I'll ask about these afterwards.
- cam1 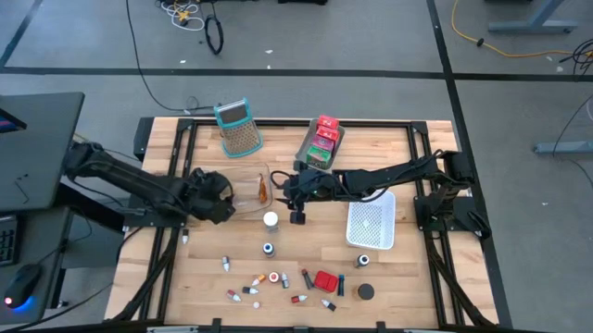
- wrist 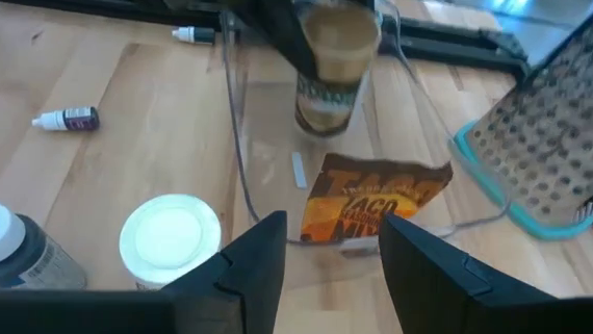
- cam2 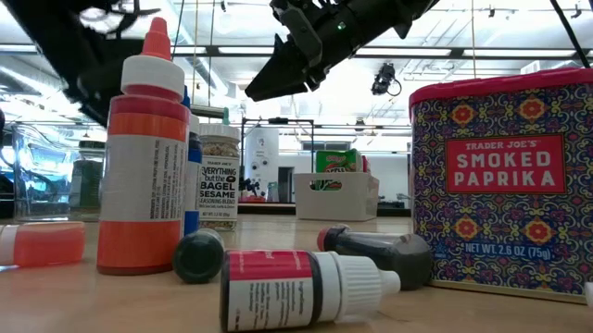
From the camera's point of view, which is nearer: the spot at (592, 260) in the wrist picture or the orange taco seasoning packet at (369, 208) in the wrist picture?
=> the orange taco seasoning packet at (369, 208) in the wrist picture
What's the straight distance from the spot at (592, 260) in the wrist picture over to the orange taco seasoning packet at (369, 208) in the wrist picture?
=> roughly 27.5 cm
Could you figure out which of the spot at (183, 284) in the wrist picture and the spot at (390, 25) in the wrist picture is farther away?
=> the spot at (390, 25) in the wrist picture
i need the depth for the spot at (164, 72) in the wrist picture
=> roughly 37.2 cm
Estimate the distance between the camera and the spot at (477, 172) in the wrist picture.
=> roughly 35.4 cm
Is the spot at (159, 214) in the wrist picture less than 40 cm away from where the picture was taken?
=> yep
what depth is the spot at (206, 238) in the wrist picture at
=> roughly 16.1 cm
